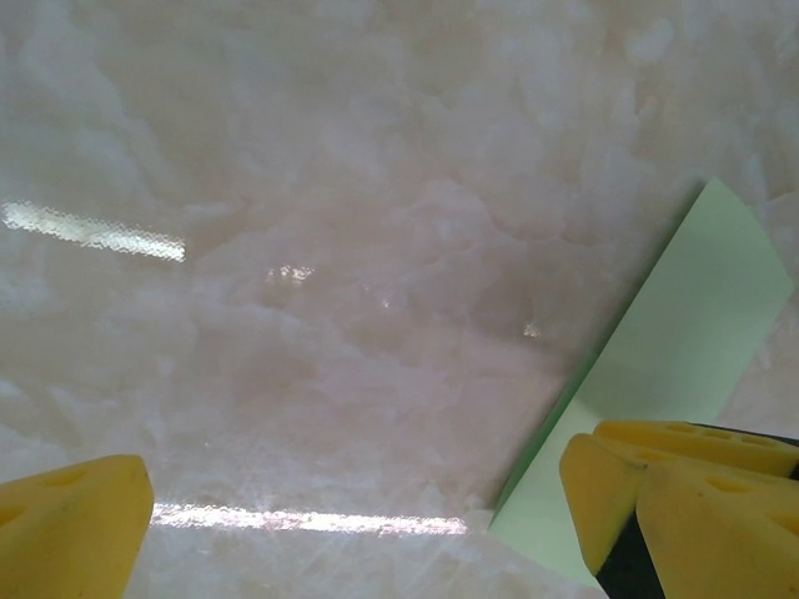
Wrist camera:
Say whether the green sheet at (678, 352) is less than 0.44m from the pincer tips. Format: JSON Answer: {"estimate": true}
